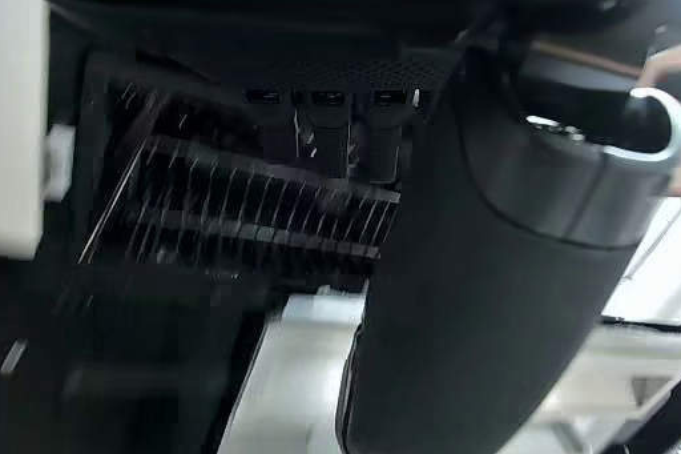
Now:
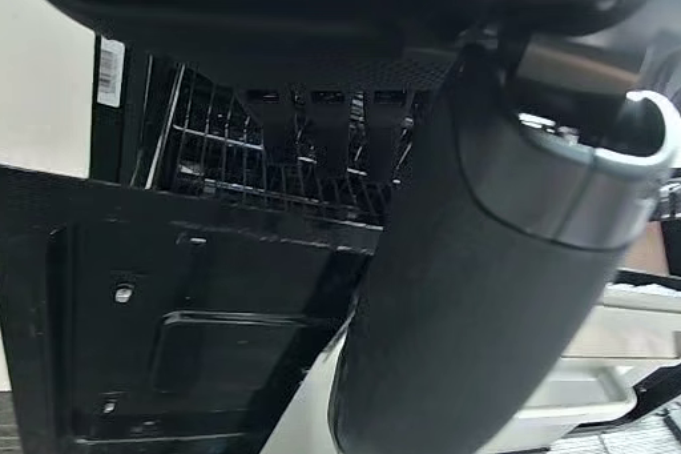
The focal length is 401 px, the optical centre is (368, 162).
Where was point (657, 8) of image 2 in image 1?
on the gripper
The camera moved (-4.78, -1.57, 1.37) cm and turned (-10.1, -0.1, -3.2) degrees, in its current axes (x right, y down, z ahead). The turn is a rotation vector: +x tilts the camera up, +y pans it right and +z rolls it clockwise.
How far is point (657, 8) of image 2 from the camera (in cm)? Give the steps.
In image 1: it moves with the camera, so can't triangulate
Depth: about 5.5 cm
